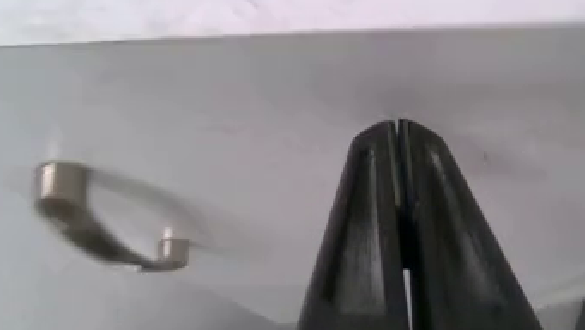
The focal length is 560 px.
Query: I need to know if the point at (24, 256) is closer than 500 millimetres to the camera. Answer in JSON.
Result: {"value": false}
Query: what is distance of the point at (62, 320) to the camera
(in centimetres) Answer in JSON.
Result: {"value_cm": 100.3}
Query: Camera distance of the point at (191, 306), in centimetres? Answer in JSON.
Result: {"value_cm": 98.5}
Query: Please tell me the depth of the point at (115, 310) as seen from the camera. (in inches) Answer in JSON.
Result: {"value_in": 39.3}
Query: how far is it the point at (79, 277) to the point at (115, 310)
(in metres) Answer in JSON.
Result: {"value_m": 0.090}
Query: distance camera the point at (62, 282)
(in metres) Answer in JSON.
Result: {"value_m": 1.022}
